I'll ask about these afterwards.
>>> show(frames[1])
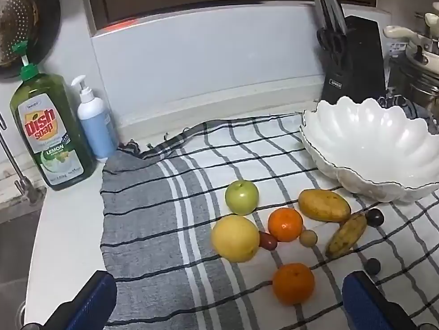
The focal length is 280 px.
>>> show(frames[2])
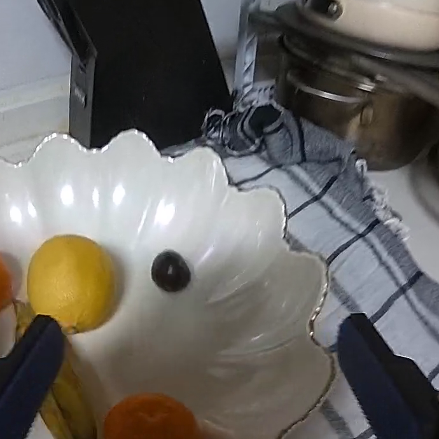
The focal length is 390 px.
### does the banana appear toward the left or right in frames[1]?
Right

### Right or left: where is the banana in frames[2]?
Left

